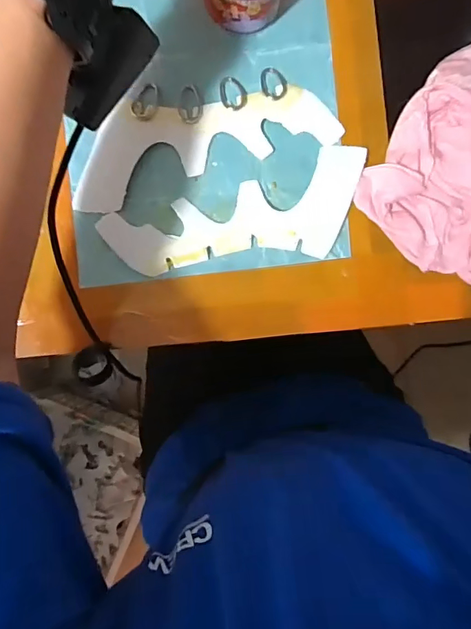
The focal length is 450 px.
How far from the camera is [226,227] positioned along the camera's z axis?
14.41 inches

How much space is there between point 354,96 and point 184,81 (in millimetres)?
141

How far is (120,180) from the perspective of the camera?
362mm

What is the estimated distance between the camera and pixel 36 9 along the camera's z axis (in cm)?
20.4

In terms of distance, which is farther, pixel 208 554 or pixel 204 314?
pixel 204 314

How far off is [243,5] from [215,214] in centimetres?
15.4

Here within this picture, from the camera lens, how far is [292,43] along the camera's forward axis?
1.226ft

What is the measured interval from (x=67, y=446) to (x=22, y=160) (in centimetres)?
89.3

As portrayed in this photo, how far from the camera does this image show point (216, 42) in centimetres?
37.1

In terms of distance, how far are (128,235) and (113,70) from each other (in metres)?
0.124

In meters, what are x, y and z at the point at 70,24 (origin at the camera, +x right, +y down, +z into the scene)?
(-0.077, -0.136, 0.213)

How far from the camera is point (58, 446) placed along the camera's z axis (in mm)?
973

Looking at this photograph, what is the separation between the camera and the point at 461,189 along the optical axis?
36.6cm

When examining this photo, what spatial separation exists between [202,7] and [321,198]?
0.185 m

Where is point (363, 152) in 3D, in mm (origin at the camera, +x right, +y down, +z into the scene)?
(104, -132, 371)

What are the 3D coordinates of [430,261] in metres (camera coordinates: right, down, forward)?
(0.158, -0.043, 0.369)

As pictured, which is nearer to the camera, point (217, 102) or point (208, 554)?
point (208, 554)

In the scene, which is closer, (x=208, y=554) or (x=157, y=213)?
(x=208, y=554)

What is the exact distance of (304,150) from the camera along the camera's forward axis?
0.371 meters

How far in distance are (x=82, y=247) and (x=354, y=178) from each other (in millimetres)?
225

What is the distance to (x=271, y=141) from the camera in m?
0.371
